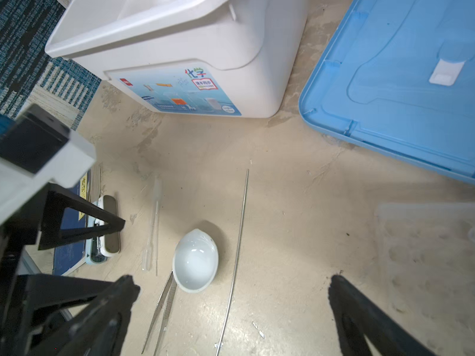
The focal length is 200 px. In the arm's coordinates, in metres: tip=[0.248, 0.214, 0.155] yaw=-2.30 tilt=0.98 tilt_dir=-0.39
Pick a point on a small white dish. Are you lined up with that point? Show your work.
Small white dish: at (196, 256)
Spot straight below the gripper: (290, 280)
Offset right in the picture ≈ -0.111 m
Offset up in the picture ≈ 0.025 m
Picture right, in the arm's axes = (cos(yaw), sin(yaw)) = (cos(-2.30), sin(-2.30)) = (-0.666, -0.746)
Picture up, in the arm's axes = (-sin(yaw), cos(yaw)) = (0.746, -0.666)
Move = offset right × picture right + offset up × picture up = -0.111 × (-0.666, -0.746) + 0.025 × (0.746, -0.666) = (0.093, 0.066) m
Goal = tip + move = (0.248, 0.214) + (0.093, 0.066) = (0.341, 0.280) m
Distance to move = √(0.093² + 0.066²) = 0.114 m
Lined up (within 0.02 m)? 0.114 ≥ 0.02, so no
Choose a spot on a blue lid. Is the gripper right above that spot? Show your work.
Blue lid: at (400, 45)
Spot straight below the gripper: (290, 280)
Offset right in the picture ≈ 0.156 m
Offset up in the picture ≈ 0.226 m
Picture right, in the arm's axes = (cos(yaw), sin(yaw)) = (cos(-2.30), sin(-2.30)) = (-0.666, -0.746)
Picture up, in the arm's axes = (-sin(yaw), cos(yaw)) = (0.746, -0.666)
Move = offset right × picture right + offset up × picture up = 0.156 × (-0.666, -0.746) + 0.226 × (0.746, -0.666) = (0.065, -0.267) m
Goal = tip + move = (0.248, 0.214) + (0.065, -0.267) = (0.313, -0.053) m
Distance to move = √(0.065² + (-0.267)²) = 0.275 m
Lined up (within 0.02 m)? 0.275 ≥ 0.02, so no
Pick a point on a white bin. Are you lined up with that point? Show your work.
White bin: at (202, 57)
Spot straight below the gripper: (290, 280)
Offset right in the picture ≈ -0.034 m
Offset up in the picture ≈ 0.183 m
Picture right, in the arm's axes = (cos(yaw), sin(yaw)) = (cos(-2.30), sin(-2.30)) = (-0.666, -0.746)
Picture up, in the arm's axes = (-sin(yaw), cos(yaw)) = (0.746, -0.666)
Move = offset right × picture right + offset up × picture up = -0.034 × (-0.666, -0.746) + 0.183 × (0.746, -0.666) = (0.159, -0.097) m
Goal = tip + move = (0.248, 0.214) + (0.159, -0.097) = (0.407, 0.117) m
Distance to move = √(0.159² + (-0.097)²) = 0.186 m
Lined up (within 0.02 m)? 0.186 ≥ 0.02, so no
